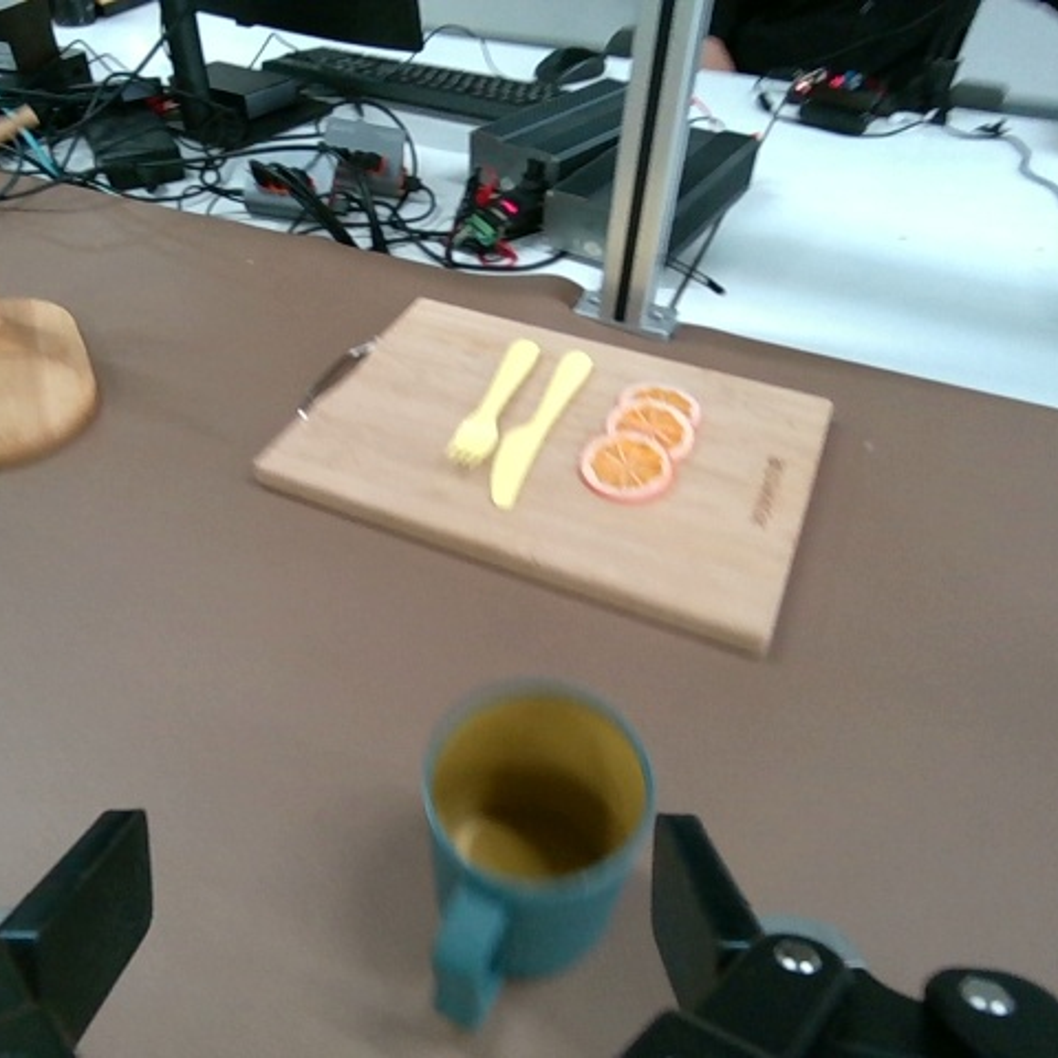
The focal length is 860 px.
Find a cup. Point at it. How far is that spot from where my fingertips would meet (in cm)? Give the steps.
Where the fingertips would meet: at (400, 861), depth: about 16.4 cm
Cup: at (538, 776), depth: about 35.6 cm
Forward = object depth - fingertip depth = 35.6 - 16.4 = 19.2 cm
Right of the fingertips: about 4.6 cm
Down from the fingertips: about 3.7 cm
Distance = sqrt(forward^2 + right^2 + down^2) = sqrt(19.2^2 + 4.6^2 + 3.7^2) = 20.1 cm
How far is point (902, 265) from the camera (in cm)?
79.3
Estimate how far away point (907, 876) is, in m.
0.375
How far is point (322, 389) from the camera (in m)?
0.635
